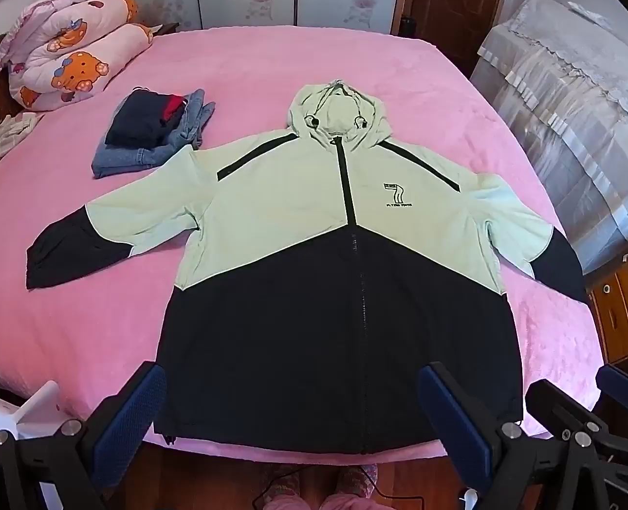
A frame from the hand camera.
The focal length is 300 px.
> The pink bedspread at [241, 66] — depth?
882 mm.
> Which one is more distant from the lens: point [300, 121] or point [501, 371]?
Point [300, 121].
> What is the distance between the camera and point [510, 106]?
1187 mm.
